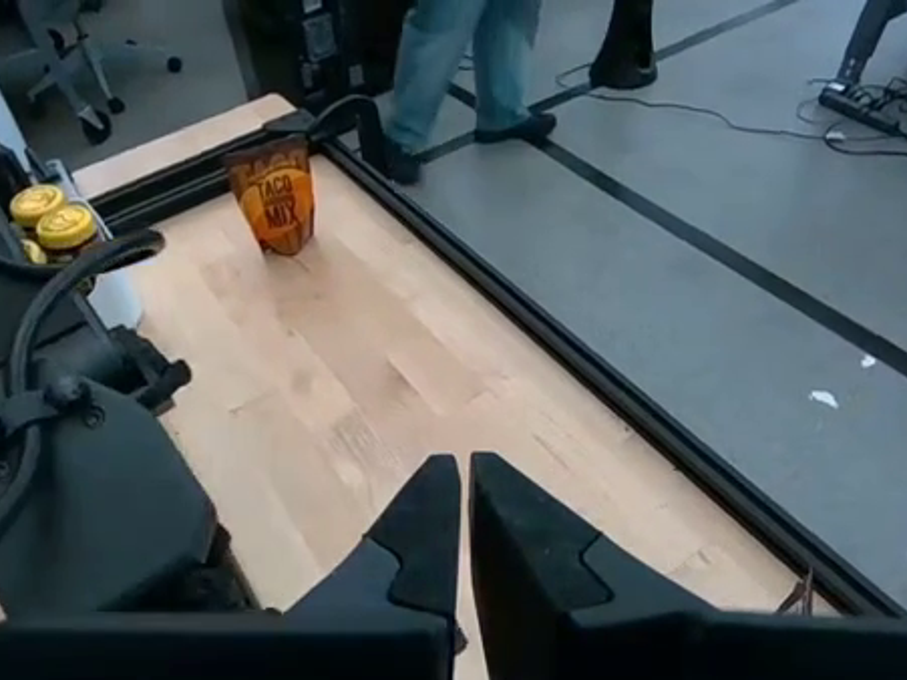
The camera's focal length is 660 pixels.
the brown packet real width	7.0 cm.
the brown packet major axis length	11.5 cm.
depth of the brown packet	62.3 cm.
